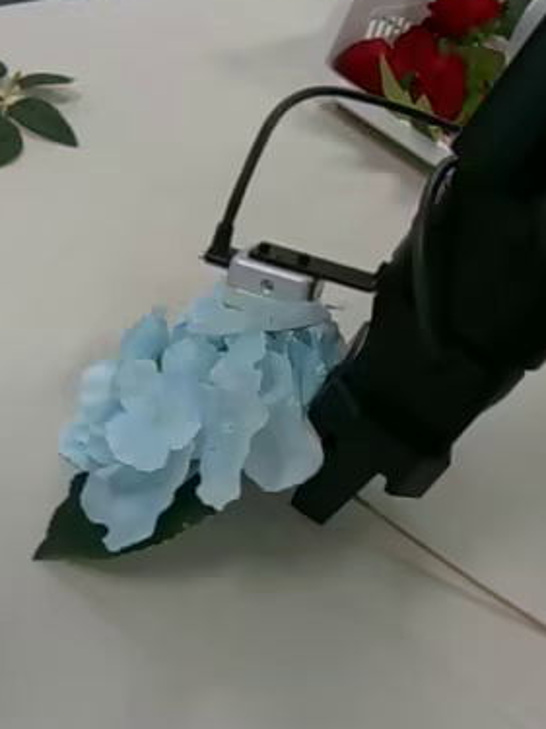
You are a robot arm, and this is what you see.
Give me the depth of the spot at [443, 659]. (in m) 0.381 m
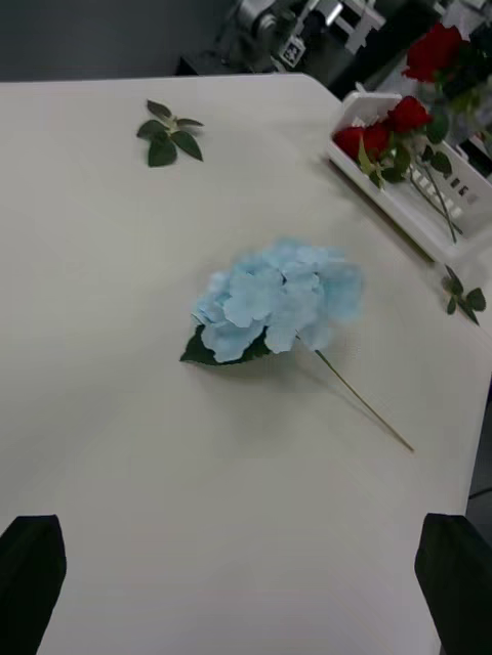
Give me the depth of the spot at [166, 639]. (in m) 0.252 m
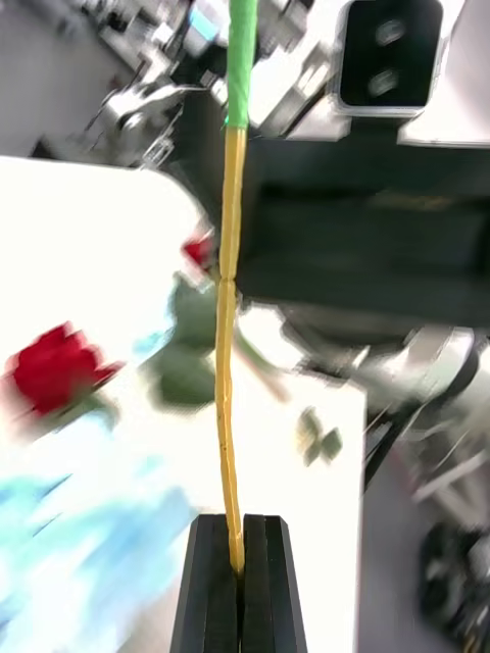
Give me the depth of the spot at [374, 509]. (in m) 2.153 m
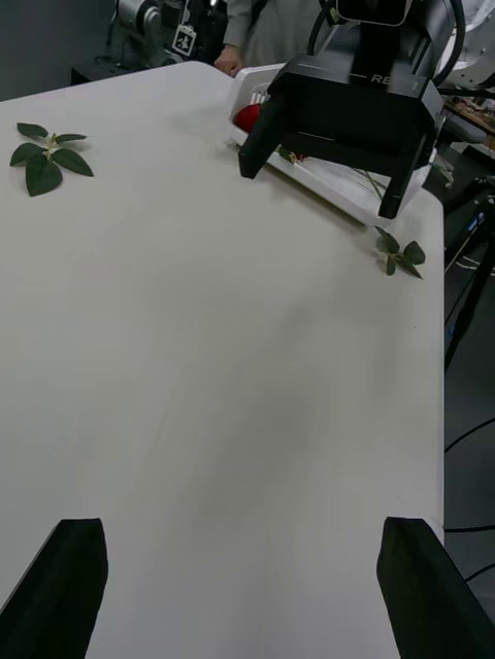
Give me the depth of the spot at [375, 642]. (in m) 0.295 m
